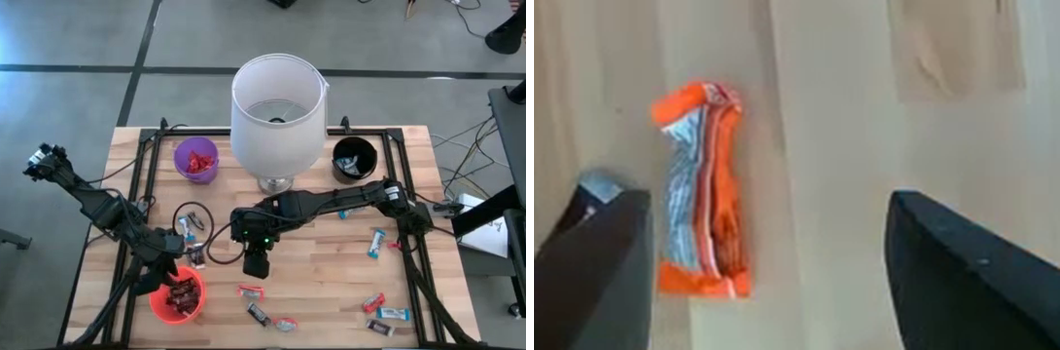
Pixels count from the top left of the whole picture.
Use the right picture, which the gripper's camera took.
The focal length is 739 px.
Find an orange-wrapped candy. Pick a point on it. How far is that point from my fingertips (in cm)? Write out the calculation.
Where the fingertips would meet: pixel (791, 234), depth ≈ 10.9 cm
Orange-wrapped candy: pixel (704, 222), depth ≈ 26.9 cm
Ahead = object depth − fingertip depth = 26.9 − 10.9 = 16.0 cm
Right of the fingertips ≈ -1.6 cm
Down from the fingertips ≈ 2.3 cm
Distance = √(ahead² + right² + down²) = √(16.0² + (-1.6)² + 2.3²) = 16.2 cm
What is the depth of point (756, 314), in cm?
28.1
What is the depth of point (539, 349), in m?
0.064
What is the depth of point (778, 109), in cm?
28.1
